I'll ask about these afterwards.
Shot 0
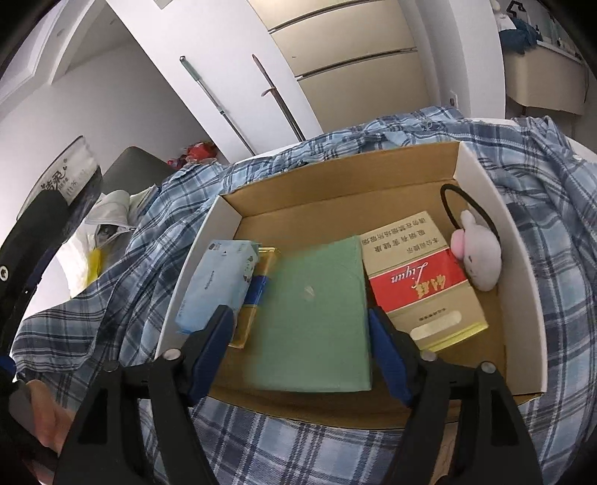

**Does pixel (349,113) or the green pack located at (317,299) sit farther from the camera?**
Pixel (349,113)

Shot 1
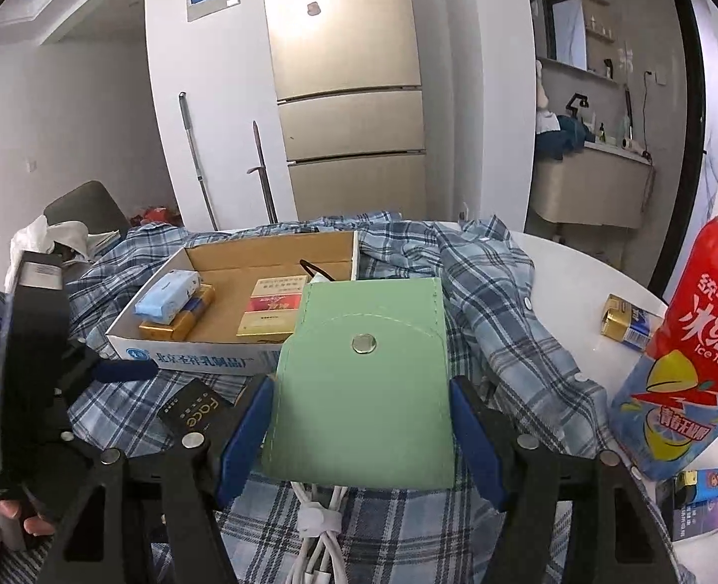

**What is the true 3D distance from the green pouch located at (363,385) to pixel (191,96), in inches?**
74.5in

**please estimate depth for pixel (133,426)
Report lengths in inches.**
7.5in

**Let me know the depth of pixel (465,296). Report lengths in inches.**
9.8in

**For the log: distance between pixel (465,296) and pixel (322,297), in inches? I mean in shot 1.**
5.8in

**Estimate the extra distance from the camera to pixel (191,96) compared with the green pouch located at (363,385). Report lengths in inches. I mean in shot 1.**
46.3in

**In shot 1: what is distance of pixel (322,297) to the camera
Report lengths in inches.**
5.8in

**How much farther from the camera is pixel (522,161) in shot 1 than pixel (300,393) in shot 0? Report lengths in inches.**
37.7in

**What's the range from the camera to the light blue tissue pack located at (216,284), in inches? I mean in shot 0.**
5.7in

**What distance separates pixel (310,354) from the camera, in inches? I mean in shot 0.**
4.3in

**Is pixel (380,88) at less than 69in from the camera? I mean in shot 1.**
Yes

